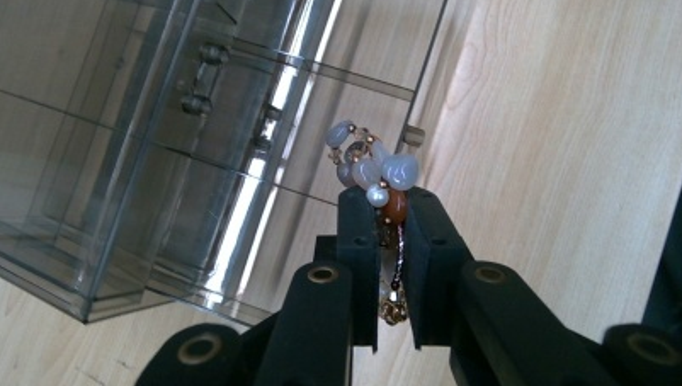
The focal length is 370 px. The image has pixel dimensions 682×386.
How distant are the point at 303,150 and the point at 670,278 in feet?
0.754

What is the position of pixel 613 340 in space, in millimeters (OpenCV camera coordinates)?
(42, 23, 56)

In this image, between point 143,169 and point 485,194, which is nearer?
point 143,169

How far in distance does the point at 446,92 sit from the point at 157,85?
164 millimetres

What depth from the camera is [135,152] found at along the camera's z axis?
0.521 feet

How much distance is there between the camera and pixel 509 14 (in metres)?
0.229

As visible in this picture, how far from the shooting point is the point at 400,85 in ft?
0.790

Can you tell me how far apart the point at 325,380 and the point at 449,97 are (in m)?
0.214

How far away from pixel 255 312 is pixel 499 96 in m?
0.210

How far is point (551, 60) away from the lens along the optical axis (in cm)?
22.0

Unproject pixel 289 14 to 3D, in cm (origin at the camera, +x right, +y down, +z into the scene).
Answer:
(-3.5, -12.5, 25.8)

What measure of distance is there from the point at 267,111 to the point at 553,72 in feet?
0.605

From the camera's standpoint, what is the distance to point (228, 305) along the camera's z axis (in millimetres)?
254

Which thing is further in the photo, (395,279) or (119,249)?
(119,249)

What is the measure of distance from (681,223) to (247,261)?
0.261 m

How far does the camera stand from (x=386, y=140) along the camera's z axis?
0.239m

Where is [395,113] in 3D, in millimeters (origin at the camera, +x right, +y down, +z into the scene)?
(36, -52, 240)

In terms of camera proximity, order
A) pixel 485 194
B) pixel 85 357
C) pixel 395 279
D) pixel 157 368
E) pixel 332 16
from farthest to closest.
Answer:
pixel 85 357
pixel 332 16
pixel 485 194
pixel 395 279
pixel 157 368

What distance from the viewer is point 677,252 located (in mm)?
201

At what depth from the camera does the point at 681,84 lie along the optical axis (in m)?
0.203

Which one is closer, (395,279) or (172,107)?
(395,279)

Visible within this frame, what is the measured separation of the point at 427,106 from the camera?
0.235 meters

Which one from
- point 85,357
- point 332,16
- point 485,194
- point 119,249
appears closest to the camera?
point 119,249
